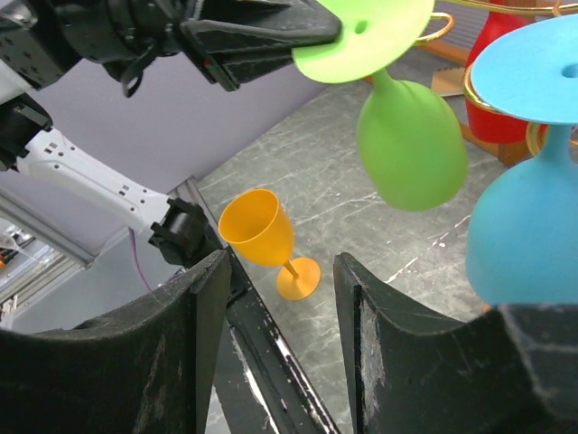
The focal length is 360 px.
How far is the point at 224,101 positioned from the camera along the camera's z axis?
79.0cm

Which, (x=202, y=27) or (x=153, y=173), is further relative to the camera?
(x=153, y=173)

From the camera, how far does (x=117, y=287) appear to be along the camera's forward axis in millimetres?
715

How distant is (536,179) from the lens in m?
0.18

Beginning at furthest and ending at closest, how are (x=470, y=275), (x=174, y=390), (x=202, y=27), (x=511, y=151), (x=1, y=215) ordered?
(x=1, y=215) → (x=511, y=151) → (x=470, y=275) → (x=202, y=27) → (x=174, y=390)

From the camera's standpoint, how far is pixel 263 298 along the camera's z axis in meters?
0.56

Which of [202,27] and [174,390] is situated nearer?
[174,390]

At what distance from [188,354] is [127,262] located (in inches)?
29.27

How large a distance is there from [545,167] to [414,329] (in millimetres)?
165

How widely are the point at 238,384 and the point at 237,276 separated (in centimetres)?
17.7

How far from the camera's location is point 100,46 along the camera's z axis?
0.26 m

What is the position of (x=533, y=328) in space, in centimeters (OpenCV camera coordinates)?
(2.2, 1.1, 3.3)

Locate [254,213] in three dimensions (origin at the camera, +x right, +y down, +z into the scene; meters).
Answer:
(-0.056, -0.001, 0.483)

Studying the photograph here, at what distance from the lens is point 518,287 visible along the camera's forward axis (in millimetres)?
219

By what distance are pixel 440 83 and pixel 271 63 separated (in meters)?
0.58

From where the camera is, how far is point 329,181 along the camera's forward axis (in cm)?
66.2

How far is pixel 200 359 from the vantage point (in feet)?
0.33
